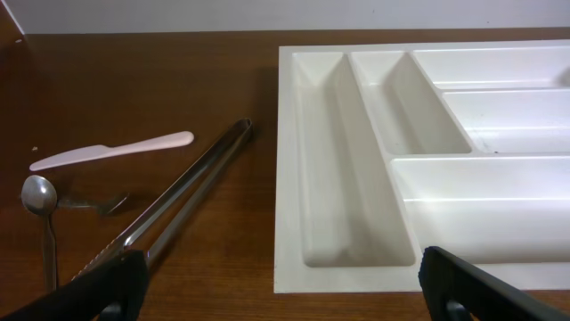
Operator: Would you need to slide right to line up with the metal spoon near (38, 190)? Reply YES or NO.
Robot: NO
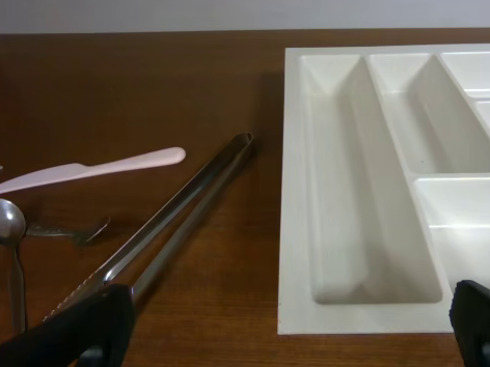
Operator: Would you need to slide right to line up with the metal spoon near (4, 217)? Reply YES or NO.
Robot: NO
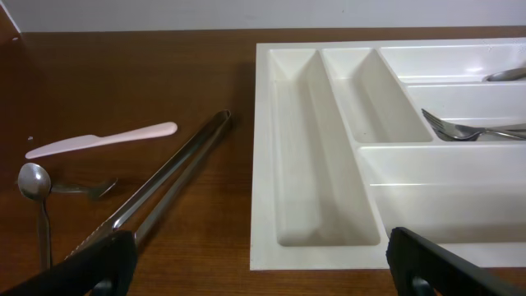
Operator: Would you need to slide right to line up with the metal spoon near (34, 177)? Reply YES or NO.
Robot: NO
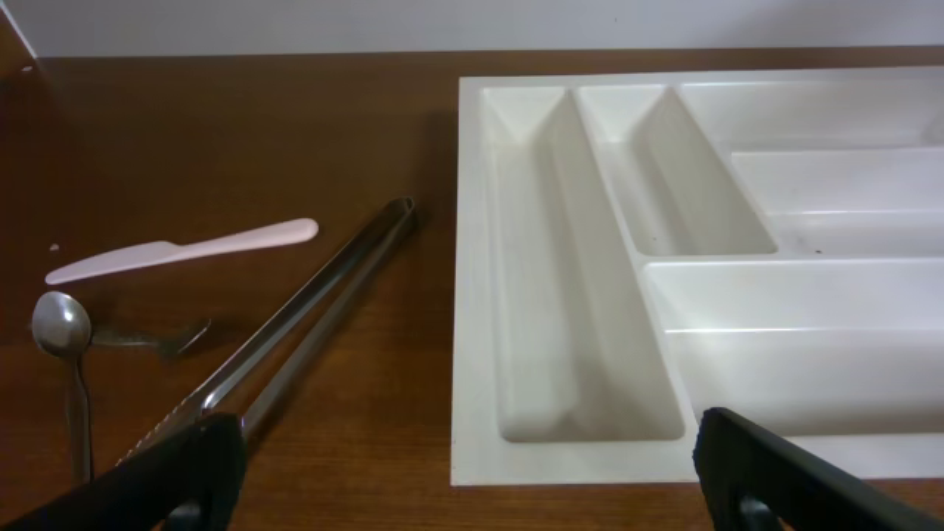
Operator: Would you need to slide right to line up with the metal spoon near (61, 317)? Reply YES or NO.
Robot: NO
